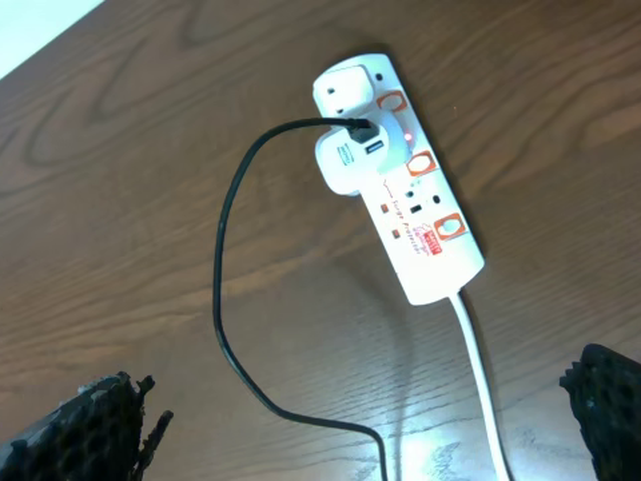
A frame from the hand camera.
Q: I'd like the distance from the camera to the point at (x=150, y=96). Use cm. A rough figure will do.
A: 45
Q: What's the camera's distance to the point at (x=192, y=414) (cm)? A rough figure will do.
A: 44
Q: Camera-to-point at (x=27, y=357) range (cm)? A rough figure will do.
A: 52
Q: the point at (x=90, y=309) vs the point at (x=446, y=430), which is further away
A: point at (x=90, y=309)
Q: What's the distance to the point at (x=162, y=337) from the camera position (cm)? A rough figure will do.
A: 45
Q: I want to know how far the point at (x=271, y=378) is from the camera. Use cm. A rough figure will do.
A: 41
